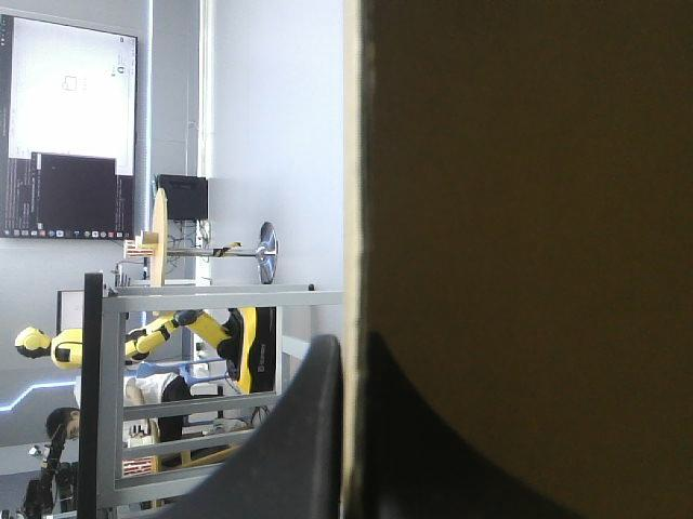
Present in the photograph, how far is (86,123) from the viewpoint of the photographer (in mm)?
5967

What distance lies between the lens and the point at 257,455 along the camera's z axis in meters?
0.07

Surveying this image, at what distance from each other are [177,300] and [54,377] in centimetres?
454.0

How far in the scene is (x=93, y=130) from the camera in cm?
599.8

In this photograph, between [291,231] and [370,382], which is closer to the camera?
[370,382]

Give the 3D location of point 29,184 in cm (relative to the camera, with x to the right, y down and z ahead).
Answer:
(-330.1, -51.7, 571.4)

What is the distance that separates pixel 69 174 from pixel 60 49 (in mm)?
1374

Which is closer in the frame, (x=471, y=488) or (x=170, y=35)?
(x=471, y=488)

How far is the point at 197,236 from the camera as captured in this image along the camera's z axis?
19.607 ft

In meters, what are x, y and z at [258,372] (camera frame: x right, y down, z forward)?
(-0.557, 0.924, 3.548)

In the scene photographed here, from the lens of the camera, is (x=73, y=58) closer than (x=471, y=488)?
No

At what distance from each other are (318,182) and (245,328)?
115.7 centimetres

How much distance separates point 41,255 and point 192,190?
5.568 feet

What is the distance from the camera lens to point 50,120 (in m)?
5.82

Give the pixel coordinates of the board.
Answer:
(520, 216)

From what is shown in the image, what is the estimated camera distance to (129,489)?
1.77 meters

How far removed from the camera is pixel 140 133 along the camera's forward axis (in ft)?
20.14

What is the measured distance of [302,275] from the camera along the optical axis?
3283 mm
